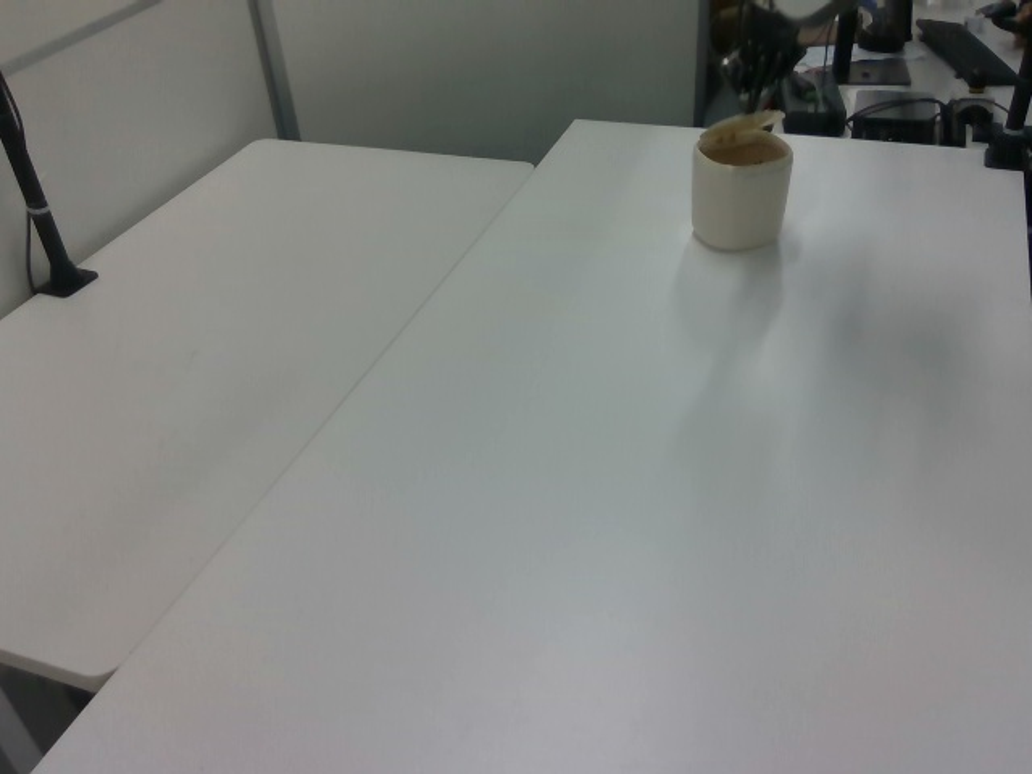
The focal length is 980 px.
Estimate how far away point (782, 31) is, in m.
1.228
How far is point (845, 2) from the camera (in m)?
1.029
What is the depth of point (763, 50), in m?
1.278
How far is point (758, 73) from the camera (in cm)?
130.0
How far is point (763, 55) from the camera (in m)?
1.273
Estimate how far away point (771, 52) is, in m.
1.286
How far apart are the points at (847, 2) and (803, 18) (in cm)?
5.0
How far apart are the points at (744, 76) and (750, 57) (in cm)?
5.3
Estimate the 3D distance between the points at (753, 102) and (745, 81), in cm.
4.0
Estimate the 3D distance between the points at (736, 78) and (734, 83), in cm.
0.8
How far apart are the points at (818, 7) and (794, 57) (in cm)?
27.0
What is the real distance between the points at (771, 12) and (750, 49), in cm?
6.1
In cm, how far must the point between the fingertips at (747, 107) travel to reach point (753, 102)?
1.8
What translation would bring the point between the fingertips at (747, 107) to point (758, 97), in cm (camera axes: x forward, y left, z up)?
-2.5, -1.0, 0.6
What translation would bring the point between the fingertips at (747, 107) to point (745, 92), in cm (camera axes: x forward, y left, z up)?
-3.7, 1.1, 0.9
